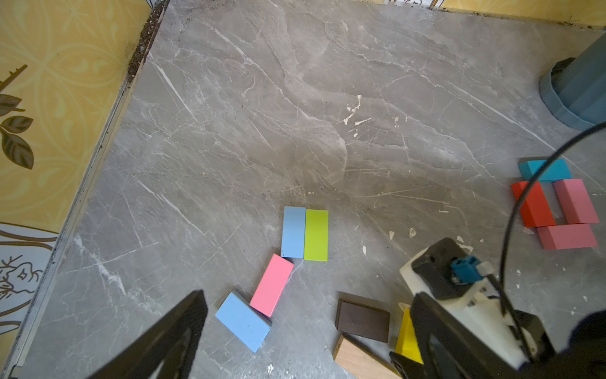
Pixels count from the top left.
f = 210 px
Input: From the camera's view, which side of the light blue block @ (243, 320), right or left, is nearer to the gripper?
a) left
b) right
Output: b
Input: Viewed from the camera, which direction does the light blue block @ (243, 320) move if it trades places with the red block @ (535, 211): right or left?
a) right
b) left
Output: a
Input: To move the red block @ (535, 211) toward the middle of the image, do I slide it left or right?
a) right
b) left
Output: b
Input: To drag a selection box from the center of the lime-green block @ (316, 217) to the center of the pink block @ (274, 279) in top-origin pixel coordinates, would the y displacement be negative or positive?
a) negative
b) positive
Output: b
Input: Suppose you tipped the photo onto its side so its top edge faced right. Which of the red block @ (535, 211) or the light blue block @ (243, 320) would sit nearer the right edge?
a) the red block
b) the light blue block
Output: a
